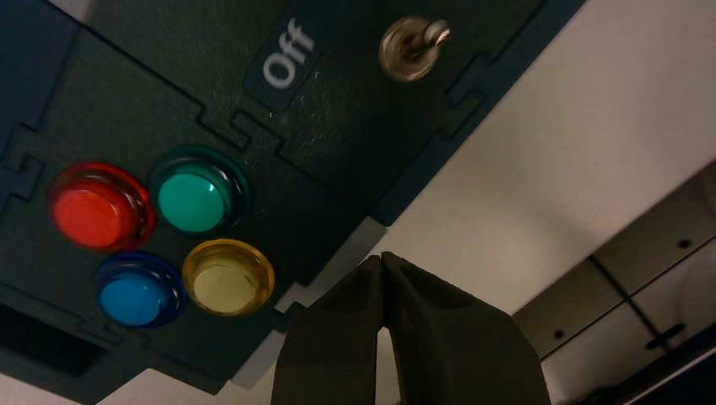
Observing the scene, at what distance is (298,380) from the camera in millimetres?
69

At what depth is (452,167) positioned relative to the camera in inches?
8.35

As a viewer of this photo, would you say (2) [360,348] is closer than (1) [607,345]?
Yes

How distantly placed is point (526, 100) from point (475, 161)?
4.1 cm

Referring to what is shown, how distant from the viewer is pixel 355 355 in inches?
2.80

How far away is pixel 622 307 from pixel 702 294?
56mm

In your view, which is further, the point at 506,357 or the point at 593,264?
the point at 593,264

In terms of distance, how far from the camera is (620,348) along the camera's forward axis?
0.28 m

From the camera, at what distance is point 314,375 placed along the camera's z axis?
0.07 meters

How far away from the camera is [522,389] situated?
0.226 feet

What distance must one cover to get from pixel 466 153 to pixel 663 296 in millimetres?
189

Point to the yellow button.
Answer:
(225, 279)

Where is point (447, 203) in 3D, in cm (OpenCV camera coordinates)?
(5.5, -0.1, 22.2)

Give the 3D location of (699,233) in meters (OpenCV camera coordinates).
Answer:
(0.223, 0.018, 0.236)

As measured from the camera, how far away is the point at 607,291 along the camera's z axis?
25.3cm

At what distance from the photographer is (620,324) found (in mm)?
267

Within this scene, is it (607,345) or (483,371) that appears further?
(607,345)
